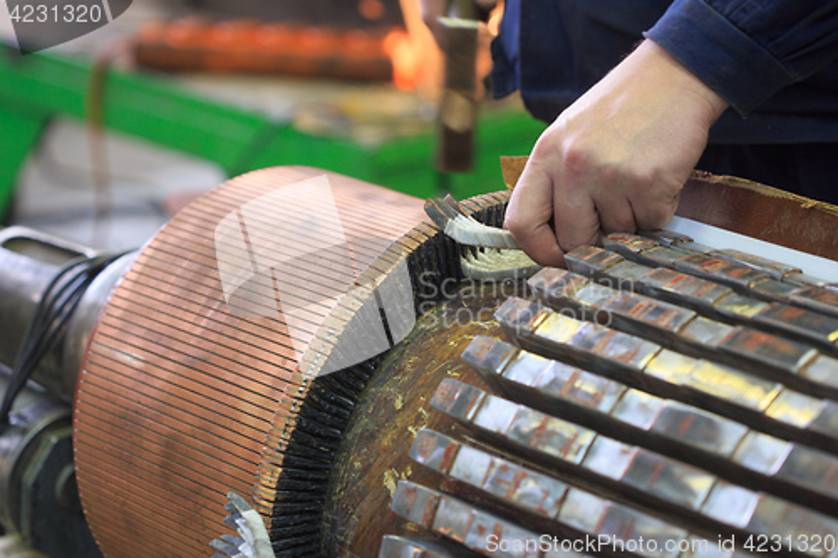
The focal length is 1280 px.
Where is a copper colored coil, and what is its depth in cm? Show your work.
Pixel: (198, 376)
Edge pixels: (104, 553), (312, 171)
Size in pixels = sqrt((312 - 104)^2 + (553 - 171)^2) = 435 px
Physical size ≈ 36.0 cm
Distance = focal length * physical size / size in pixels = 1280 * 36.0 / 435 = 105.9 cm
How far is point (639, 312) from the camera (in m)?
0.894
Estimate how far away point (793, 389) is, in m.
0.845
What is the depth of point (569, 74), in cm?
134.8
